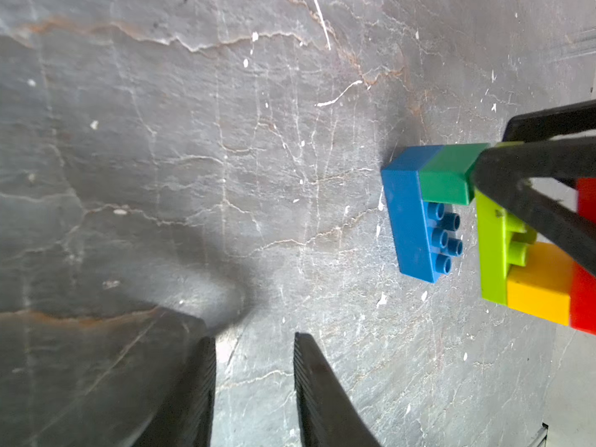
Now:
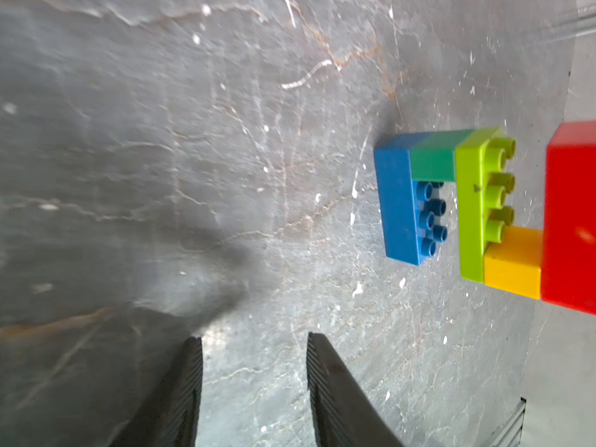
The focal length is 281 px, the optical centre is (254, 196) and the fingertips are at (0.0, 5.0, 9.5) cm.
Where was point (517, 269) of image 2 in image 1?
[543, 295]
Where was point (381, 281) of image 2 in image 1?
[404, 293]
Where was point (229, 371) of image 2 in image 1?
[263, 372]
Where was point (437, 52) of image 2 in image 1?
[460, 71]
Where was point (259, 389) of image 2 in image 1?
[290, 392]
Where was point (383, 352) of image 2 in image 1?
[405, 364]
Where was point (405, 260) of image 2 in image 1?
[419, 277]
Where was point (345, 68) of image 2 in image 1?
[374, 87]
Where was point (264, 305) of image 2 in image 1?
[296, 310]
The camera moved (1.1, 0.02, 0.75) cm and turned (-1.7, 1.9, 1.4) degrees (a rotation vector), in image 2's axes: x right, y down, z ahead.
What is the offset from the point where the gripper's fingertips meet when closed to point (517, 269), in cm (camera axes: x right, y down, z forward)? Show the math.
Same point in image 1: (543, 295)
Lens distortion: small
With the camera's turn undone = (543, 295) rotated by (1.7, -1.9, -1.4) degrees = (524, 276)
Shift in x = 524 − 517 = 7 px, too small to triangulate
Depth by eye ≈ 11.9 cm
Right of the camera ≈ 11.2 cm
Down from the camera ≈ 2.9 cm
From the fingertips = (right, down, depth) − fingertips = (11.2, 2.9, 11.9) − (0.0, 5.0, 9.5) = (11.2, -2.1, 2.4) cm
Between the fingers? no
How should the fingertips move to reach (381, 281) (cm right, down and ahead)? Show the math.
Same point in image 1: (404, 293)
Lens distortion: small
With the camera's turn undone = (404, 293) rotated by (1.7, -1.9, -1.4) degrees = (393, 279)
Shift in x = 393 − 381 = 12 px
Pixels from centre = 393 − 254 = 139 px
Depth = (focal length × move right − pixels from centre × move ahead) / shift = (281 × 1.1 − 139 × 0.75) / 12 = (309.1 − 104.25) / 12 = 204.85 / 12 = 17.1 cm
Right of the camera ≈ 7.7 cm
Down from the camera ≈ 4.8 cm
From the fingertips = (right, down, depth) − fingertips = (7.7, 4.8, 17.1) − (0.0, 5.0, 9.5) = (7.7, -0.2, 7.6) cm
Between the fingers? no
